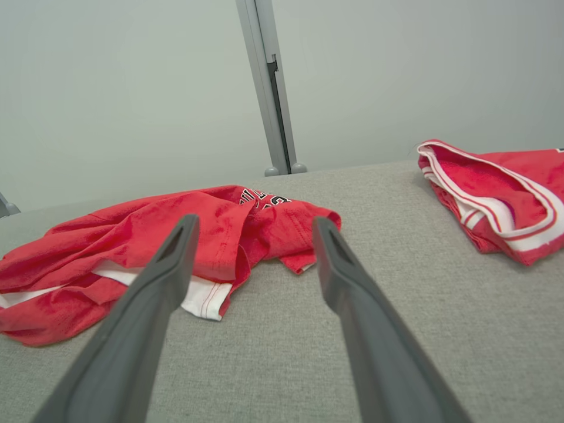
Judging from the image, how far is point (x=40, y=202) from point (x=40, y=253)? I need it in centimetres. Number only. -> 90.2
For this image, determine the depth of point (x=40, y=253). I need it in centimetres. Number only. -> 24.3
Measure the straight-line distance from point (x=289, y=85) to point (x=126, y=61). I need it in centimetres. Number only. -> 38.0
